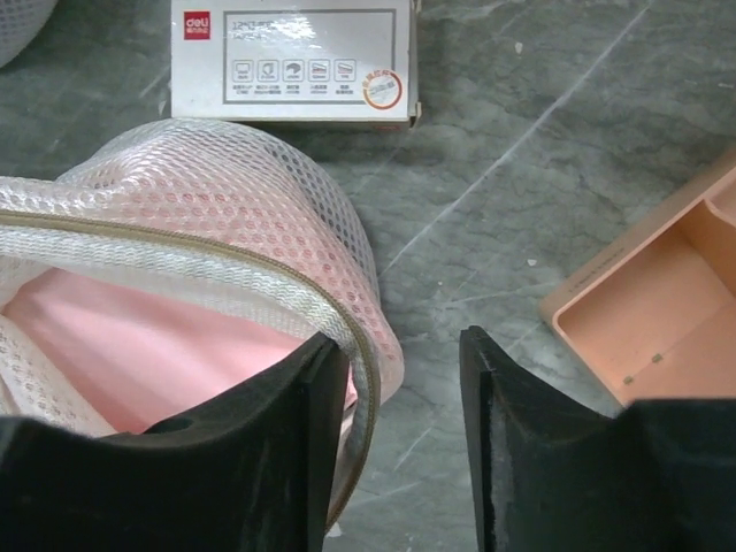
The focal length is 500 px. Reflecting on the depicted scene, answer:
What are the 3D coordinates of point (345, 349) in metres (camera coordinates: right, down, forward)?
(-0.006, 0.020, 0.141)

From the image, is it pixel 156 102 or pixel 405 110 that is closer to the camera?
pixel 405 110

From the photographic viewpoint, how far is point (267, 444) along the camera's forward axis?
0.257 ft

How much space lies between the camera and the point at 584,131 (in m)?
0.240

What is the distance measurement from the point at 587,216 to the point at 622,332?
0.203 ft

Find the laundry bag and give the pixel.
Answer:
[214, 196]

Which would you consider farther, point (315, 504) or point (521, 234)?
point (521, 234)

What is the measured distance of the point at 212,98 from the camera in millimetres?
235

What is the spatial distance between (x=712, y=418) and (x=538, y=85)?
244mm

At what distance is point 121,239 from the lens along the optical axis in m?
0.146

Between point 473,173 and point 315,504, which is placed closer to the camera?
point 315,504

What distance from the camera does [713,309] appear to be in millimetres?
233

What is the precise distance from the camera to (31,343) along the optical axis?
0.637 feet

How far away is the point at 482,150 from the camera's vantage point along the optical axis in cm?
24.9

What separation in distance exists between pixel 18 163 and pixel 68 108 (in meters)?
0.042

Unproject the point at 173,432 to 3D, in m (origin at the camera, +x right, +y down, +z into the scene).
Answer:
(-0.028, 0.023, 0.075)

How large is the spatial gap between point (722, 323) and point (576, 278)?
0.073 metres

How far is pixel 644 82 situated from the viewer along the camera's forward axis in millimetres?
233
